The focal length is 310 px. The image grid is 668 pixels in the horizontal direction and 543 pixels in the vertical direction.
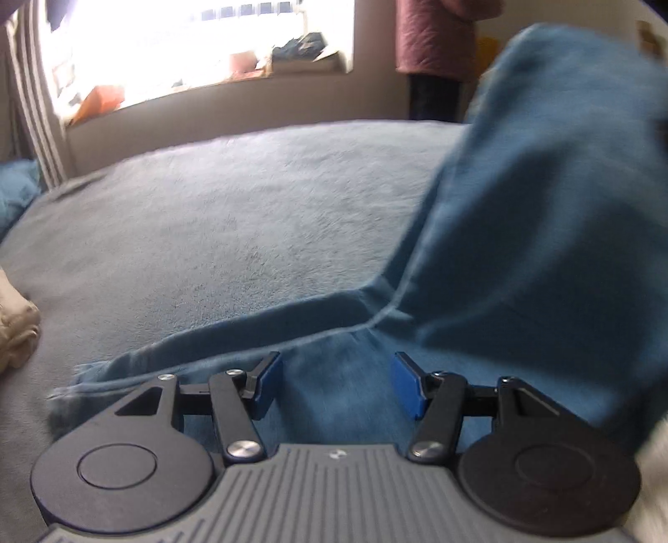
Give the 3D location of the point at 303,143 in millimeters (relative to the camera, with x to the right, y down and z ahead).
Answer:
(-69, -294, 591)

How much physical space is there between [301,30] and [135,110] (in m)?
1.169

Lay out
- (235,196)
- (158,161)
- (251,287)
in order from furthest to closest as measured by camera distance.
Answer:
1. (158,161)
2. (235,196)
3. (251,287)

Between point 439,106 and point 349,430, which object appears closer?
point 349,430

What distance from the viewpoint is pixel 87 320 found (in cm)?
21.6

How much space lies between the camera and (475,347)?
0.478ft

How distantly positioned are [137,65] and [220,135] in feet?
3.221

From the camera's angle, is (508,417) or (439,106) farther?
(439,106)

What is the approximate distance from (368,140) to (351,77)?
3.046 ft

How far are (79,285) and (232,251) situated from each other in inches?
7.28

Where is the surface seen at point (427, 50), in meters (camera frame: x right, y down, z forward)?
(0.377, -0.983, 0.982)

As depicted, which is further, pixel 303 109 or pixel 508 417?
pixel 303 109

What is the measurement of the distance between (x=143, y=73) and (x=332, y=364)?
213.7 cm

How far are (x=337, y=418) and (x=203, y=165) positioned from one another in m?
0.533

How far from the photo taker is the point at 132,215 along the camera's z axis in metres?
0.366

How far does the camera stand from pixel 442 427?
0.230 ft

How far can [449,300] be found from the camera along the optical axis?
0.497 feet

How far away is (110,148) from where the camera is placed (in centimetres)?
105.0

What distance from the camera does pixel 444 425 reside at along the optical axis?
0.070m

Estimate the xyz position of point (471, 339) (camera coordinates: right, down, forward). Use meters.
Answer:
(0.068, 0.027, 0.147)

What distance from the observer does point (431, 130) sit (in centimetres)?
72.3

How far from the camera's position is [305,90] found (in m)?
1.224

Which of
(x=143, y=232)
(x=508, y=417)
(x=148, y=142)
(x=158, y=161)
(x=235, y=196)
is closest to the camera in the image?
(x=508, y=417)
